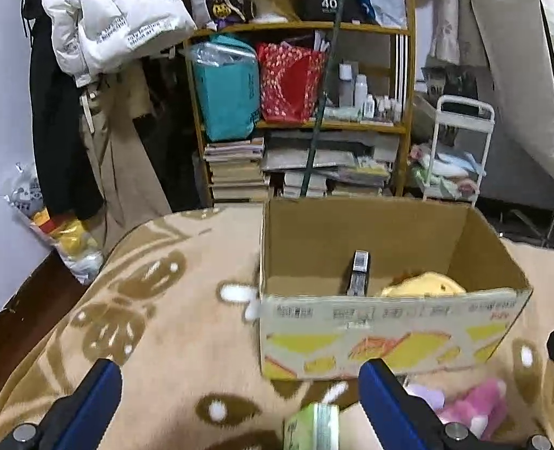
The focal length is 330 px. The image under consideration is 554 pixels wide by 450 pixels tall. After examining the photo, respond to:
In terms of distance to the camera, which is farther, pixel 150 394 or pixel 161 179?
pixel 161 179

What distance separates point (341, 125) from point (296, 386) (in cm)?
88.9

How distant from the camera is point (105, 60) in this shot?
635mm

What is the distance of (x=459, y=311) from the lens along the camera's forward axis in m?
0.232

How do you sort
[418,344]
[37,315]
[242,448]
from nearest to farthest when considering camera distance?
[242,448]
[418,344]
[37,315]

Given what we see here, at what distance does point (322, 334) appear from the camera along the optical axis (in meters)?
0.241

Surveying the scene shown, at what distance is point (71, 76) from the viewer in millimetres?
751

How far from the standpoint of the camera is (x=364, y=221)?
13.89 inches

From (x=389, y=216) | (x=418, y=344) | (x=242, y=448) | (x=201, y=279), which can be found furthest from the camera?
(x=201, y=279)

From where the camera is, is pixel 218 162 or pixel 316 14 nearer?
pixel 316 14

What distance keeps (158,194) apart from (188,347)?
33.30 inches

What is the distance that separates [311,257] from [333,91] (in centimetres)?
85.2

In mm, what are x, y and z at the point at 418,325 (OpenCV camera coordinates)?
(114, 75, 239)

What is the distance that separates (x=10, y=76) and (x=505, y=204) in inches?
81.47

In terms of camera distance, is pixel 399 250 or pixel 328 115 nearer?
pixel 399 250

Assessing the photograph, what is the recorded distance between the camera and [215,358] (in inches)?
11.89

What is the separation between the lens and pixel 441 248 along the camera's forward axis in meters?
0.369

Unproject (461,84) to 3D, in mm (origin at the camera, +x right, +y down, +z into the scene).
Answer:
(516, -406, 767)

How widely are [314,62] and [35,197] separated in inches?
36.99

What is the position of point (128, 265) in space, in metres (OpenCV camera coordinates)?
(-0.215, 0.055, 0.447)

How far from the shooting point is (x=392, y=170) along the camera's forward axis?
1125 millimetres

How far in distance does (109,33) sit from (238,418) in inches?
31.07

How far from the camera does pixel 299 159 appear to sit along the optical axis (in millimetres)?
1099
